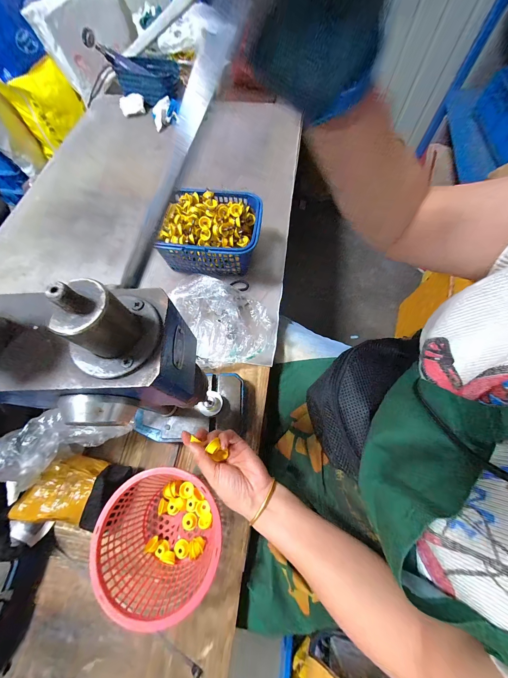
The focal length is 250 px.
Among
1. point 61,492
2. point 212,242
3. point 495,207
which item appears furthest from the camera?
point 212,242

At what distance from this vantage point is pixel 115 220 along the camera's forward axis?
27.17 inches

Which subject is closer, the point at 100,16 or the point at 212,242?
the point at 212,242

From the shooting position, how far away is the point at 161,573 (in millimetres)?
378

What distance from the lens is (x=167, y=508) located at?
42.1 cm

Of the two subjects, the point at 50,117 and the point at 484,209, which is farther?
the point at 50,117

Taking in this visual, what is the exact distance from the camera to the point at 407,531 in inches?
7.16

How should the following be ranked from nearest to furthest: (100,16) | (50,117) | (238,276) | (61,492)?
(61,492), (238,276), (100,16), (50,117)

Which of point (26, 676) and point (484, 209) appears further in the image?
point (26, 676)

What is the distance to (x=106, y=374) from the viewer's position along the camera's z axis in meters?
0.142

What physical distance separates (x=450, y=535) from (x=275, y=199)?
32.29 inches

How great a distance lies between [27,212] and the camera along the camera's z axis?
0.660 metres

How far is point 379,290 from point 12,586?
4.672ft

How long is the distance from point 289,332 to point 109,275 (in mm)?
475

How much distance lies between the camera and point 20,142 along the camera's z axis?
1.213 m

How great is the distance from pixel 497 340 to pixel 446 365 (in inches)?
1.70

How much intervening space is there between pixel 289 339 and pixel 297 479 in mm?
282

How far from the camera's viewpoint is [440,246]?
262 mm

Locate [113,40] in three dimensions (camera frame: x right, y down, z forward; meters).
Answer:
(-0.552, -1.174, 0.970)

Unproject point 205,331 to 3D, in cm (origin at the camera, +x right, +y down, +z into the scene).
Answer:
(-10.7, -1.7, 54.6)

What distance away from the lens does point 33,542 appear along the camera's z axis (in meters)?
0.402

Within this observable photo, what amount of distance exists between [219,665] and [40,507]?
0.345 m

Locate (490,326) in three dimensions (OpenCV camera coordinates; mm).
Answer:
(202, -10, 209)
